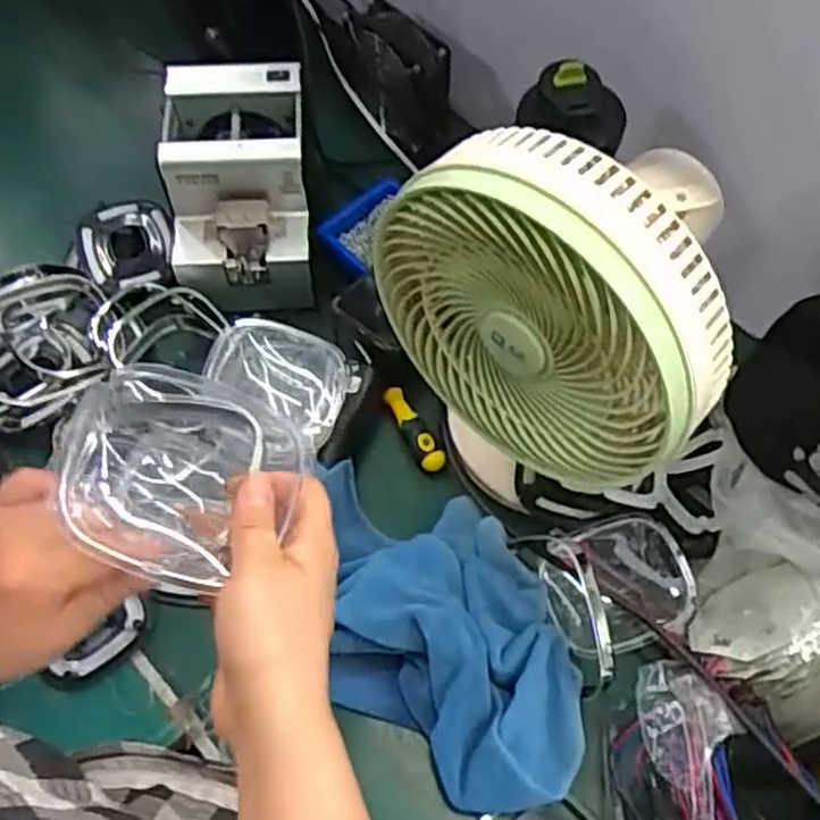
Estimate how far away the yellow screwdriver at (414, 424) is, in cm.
73.6
